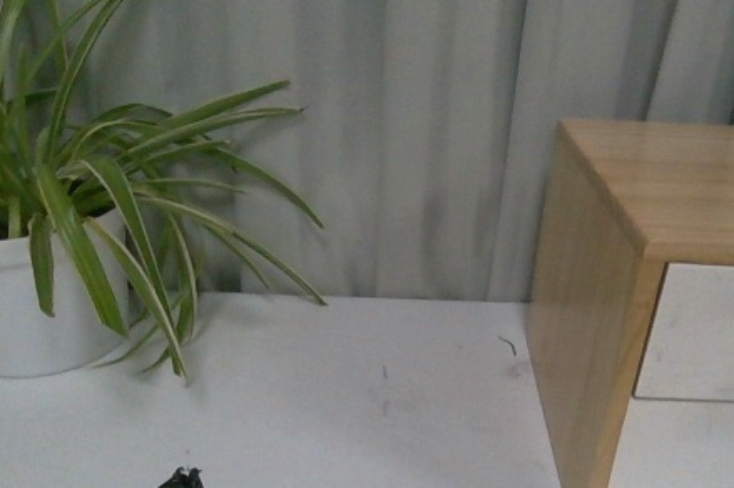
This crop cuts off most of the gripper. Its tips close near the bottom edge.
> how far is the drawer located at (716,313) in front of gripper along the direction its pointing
22.0 centimetres
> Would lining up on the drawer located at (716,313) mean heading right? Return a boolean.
true
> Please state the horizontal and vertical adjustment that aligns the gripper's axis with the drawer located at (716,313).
15.0 centimetres to the right, then 8.7 centimetres down
